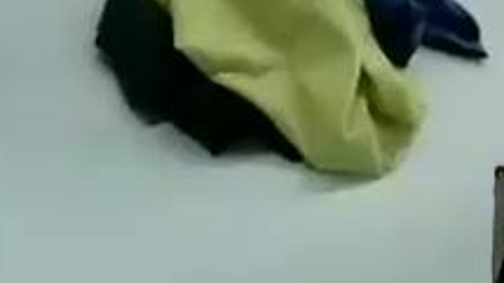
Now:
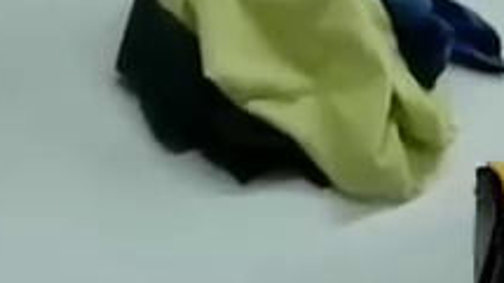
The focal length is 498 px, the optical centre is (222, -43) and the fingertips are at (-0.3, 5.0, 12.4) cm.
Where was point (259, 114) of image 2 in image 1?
[228, 86]
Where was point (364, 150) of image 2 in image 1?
[333, 124]
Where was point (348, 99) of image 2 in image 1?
[316, 73]
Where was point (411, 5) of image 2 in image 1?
out of view
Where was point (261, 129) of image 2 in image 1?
[230, 101]
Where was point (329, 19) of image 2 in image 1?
out of view
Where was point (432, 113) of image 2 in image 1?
[402, 90]
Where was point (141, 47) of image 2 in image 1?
[118, 25]
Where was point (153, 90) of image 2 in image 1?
[129, 66]
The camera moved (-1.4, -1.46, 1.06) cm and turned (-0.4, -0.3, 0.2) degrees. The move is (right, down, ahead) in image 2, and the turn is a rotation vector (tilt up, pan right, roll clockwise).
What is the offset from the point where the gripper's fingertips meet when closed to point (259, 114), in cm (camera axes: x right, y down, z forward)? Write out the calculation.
Same point in image 1: (228, 86)
Lens distortion: too large to triangulate
Estimated depth ≈ 25.4 cm
Right of the camera ≈ 2.0 cm
Down from the camera ≈ 8.3 cm
From the fingertips = (right, down, depth) − fingertips = (2.0, 8.3, 25.4) − (-0.3, 5.0, 12.4) = (2.3, 3.3, 13.0) cm
Between the fingers? no
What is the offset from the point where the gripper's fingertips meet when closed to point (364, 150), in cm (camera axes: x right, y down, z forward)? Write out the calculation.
Same point in image 1: (333, 124)
Lens distortion: too large to triangulate
Estimated depth ≈ 24.9 cm
Right of the camera ≈ 7.8 cm
Down from the camera ≈ 10.5 cm
From the fingertips = (right, down, depth) − fingertips = (7.8, 10.5, 24.9) − (-0.3, 5.0, 12.4) = (8.1, 5.5, 12.5) cm
Between the fingers? no
